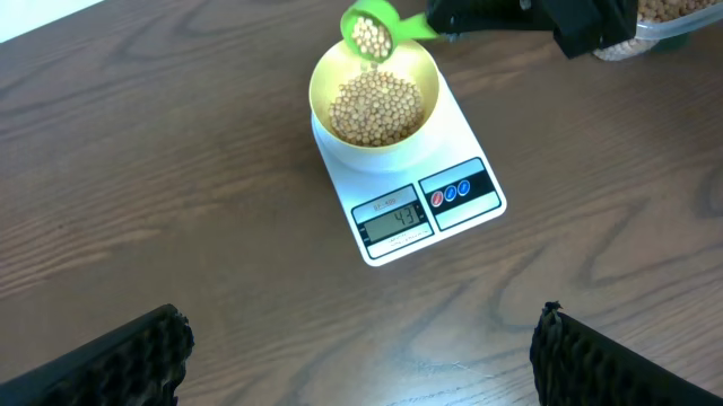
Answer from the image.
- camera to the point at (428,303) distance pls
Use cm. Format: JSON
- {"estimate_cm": 35.6}
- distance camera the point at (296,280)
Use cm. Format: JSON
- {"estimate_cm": 37.3}
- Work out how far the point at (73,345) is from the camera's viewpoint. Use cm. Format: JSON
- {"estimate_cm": 37.5}
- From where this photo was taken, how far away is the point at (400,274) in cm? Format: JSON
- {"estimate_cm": 36.5}
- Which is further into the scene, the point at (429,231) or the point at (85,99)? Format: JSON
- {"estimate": "point at (85,99)"}
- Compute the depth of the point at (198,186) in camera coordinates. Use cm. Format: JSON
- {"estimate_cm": 40.9}
